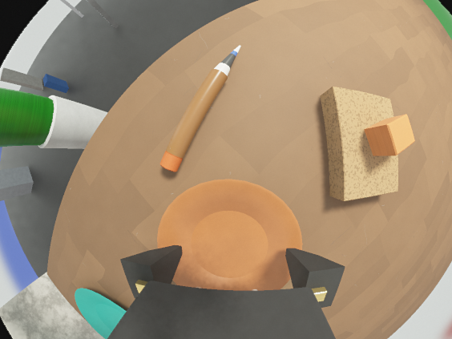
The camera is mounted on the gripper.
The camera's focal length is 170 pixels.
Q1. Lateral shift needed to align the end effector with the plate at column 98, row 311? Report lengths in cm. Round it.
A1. left by 29 centimeters

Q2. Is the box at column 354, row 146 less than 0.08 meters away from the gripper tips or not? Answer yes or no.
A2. no

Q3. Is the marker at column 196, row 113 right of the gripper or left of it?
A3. left

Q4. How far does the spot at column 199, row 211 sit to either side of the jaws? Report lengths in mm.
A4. left by 33 millimeters

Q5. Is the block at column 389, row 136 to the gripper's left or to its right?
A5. right

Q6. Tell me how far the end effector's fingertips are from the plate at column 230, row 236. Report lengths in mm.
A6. 19 millimeters

